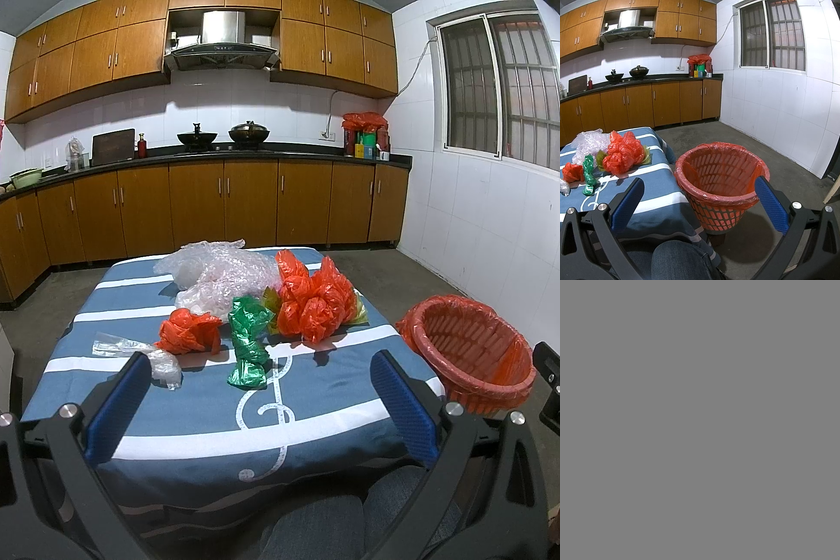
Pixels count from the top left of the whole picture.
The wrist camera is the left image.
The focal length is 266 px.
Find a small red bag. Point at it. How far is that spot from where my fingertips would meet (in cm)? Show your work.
Where the fingertips would meet: pixel (263, 352), depth ≈ 13.1 cm
Small red bag: pixel (189, 332), depth ≈ 33.1 cm
Forward = object depth - fingertip depth = 33.1 - 13.1 = 20.0 cm
Right of the fingertips ≈ -9.6 cm
Down from the fingertips ≈ 2.9 cm
Distance = √(forward² + right² + down²) = √(20.0² + (-9.6)² + 2.9²) = 22.4 cm
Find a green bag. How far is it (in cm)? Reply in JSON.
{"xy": [249, 340], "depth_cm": 33.2}
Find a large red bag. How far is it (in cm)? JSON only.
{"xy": [313, 302], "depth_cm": 37.7}
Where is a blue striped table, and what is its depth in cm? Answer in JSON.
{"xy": [195, 414], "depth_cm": 25.9}
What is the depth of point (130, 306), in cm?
45.1
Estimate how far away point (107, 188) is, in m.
1.553
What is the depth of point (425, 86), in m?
1.388
